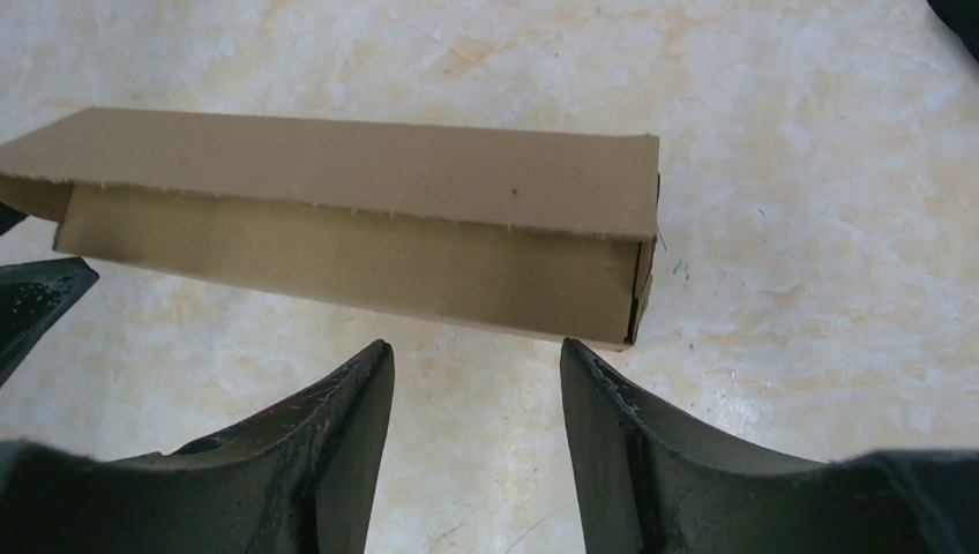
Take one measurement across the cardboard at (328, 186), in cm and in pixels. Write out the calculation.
Actual size ~ 7.2 cm
Endpoints: (323, 299), (331, 122)
Size in the image = sqrt((331 - 323)**2 + (299 - 122)**2) = 177 px
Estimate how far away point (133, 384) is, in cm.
42.2
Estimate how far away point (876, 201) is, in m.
0.32
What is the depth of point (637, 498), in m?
0.08
